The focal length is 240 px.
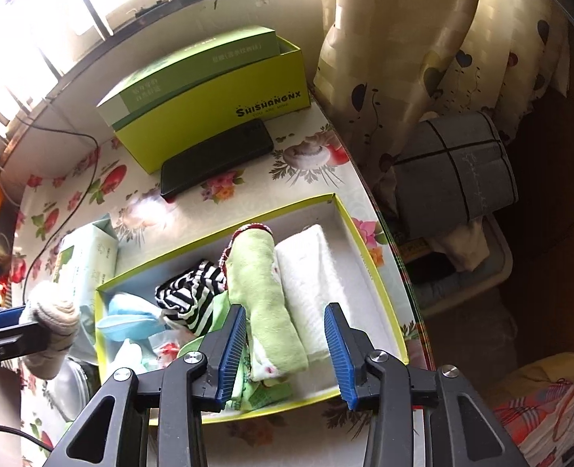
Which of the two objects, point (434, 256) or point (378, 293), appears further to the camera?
point (434, 256)

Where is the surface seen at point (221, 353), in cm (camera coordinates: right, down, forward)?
(-2.4, 4.4, 8.1)

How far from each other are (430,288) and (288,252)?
0.44 m

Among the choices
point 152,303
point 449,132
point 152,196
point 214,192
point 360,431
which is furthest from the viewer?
point 449,132

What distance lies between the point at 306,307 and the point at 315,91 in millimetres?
336

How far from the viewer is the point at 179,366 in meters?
0.07

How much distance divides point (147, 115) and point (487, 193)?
0.63 meters

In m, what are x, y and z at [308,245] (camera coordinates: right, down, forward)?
(0.015, 0.009, 0.177)

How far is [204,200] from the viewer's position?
28.0cm

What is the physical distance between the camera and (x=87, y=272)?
205 mm

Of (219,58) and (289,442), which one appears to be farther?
(219,58)

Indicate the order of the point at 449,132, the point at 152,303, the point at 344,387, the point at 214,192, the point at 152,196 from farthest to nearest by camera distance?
the point at 449,132 > the point at 152,196 > the point at 214,192 > the point at 152,303 > the point at 344,387

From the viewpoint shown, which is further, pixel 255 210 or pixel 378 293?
pixel 255 210

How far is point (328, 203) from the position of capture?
21.2 centimetres

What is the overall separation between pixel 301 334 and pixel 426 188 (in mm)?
410

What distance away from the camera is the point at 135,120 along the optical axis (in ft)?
0.82

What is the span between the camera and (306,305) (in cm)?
15.8

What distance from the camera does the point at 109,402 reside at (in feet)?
0.15

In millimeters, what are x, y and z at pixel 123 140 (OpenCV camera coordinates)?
(-227, -134, 267)

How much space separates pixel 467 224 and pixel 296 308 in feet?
1.52

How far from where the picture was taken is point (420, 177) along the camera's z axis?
42.0 centimetres

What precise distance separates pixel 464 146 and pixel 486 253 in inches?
9.63

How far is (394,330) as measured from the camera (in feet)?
0.50
